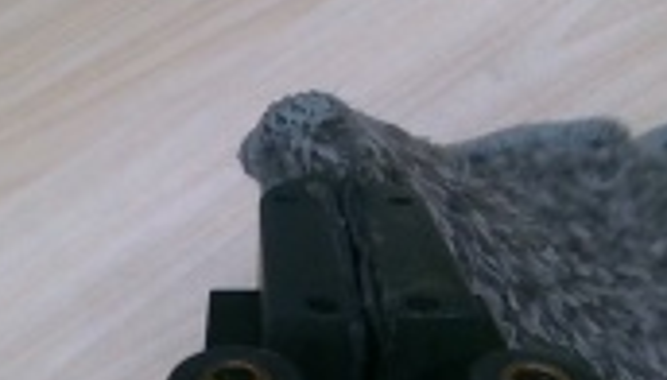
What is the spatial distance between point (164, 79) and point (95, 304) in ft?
0.24

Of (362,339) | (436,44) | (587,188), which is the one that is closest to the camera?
(362,339)

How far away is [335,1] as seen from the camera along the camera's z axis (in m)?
0.26

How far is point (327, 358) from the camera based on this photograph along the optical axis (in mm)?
82

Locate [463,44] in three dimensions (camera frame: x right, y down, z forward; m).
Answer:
(0.037, -0.042, 0.251)

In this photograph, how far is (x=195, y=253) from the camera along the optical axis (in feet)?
0.79

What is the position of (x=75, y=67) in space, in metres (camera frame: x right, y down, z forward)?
(-0.083, -0.039, 0.266)

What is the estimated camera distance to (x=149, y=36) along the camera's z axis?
266mm

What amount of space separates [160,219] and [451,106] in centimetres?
9.0

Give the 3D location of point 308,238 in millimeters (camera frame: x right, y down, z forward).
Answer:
(-3, 6, 97)

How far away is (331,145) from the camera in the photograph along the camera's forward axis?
5.79 inches

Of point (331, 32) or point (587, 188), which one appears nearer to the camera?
point (587, 188)

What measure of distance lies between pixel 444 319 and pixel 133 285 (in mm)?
173

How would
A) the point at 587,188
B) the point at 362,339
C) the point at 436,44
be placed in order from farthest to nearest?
1. the point at 436,44
2. the point at 587,188
3. the point at 362,339

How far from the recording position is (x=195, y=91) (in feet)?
0.84

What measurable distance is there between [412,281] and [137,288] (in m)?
0.17

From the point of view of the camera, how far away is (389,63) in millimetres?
252

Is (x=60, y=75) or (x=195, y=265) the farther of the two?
(x=60, y=75)

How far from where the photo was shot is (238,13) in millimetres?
265

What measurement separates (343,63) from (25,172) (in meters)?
0.10

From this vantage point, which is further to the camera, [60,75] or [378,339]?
[60,75]

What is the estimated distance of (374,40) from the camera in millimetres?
255
